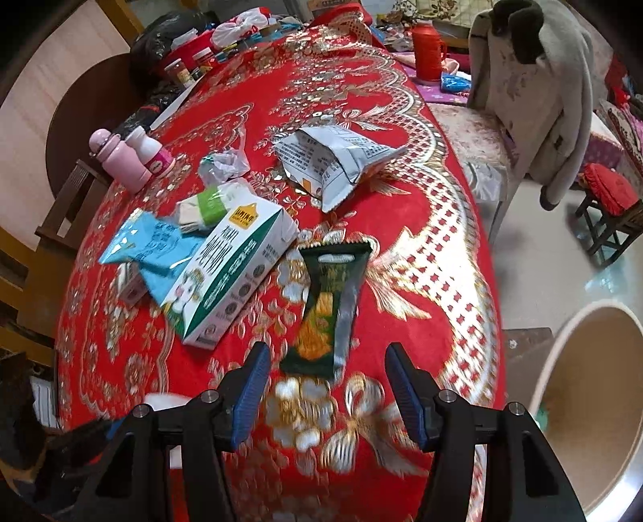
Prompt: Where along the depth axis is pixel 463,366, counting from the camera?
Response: About 5.2 inches.

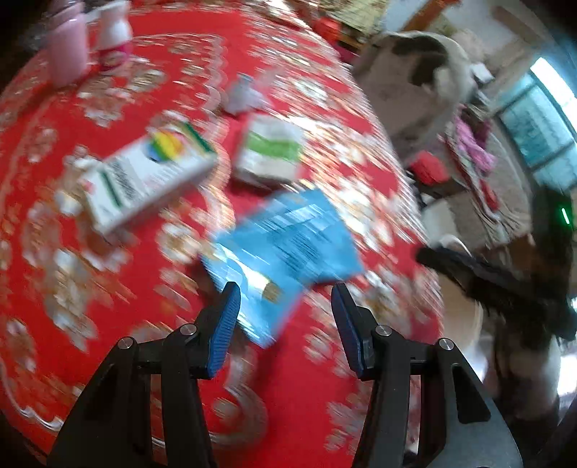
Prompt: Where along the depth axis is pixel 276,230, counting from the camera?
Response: About 6.3 inches.

